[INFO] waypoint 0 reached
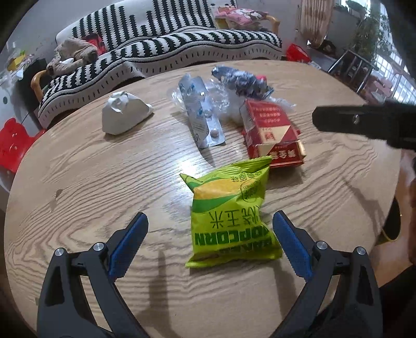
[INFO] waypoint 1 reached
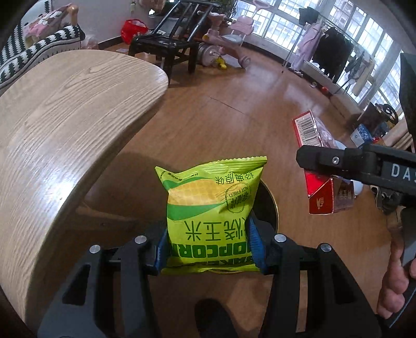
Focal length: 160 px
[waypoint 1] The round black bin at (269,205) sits 14.2 in from the camera.
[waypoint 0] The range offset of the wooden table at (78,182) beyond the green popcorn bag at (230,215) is 2.8 in.
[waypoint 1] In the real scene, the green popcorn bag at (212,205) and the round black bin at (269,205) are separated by 12.5 in, point to point.
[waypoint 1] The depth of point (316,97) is 71.0 in.
